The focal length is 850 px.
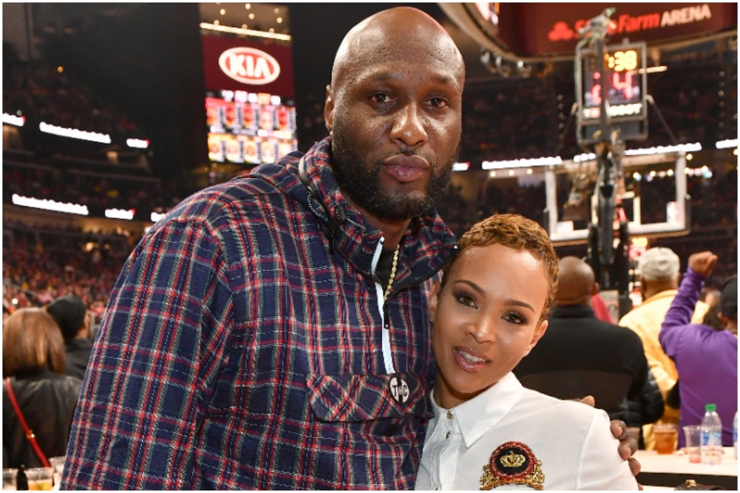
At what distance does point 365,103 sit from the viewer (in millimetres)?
1556

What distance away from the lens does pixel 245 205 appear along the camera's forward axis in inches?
58.4

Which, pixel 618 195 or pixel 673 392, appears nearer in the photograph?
pixel 673 392

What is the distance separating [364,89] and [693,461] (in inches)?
110

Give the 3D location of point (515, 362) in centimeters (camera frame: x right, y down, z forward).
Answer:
(31, 24, 179)

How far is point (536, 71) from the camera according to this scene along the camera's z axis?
11.9 metres

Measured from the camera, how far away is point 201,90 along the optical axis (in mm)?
21438

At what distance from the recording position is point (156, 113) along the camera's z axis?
21328mm

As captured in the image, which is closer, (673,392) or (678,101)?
(673,392)

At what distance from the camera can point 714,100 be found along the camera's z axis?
68.2 feet

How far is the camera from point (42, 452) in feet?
13.6

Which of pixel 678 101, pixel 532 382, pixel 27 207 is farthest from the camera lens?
pixel 678 101

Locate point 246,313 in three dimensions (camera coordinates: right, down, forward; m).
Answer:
(-0.20, 0.11, 1.38)

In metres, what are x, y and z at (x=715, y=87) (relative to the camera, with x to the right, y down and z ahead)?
(8.44, -3.88, 20.86)

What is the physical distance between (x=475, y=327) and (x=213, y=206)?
0.59 meters

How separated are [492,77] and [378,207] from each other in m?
21.0

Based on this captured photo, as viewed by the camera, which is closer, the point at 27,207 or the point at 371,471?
the point at 371,471

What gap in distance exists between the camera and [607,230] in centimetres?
820

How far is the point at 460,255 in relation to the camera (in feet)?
5.94

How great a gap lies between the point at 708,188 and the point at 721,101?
246 centimetres

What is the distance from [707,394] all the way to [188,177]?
1828cm

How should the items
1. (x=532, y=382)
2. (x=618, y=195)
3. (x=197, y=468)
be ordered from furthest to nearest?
1. (x=618, y=195)
2. (x=532, y=382)
3. (x=197, y=468)

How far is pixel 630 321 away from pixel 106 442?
13.1ft
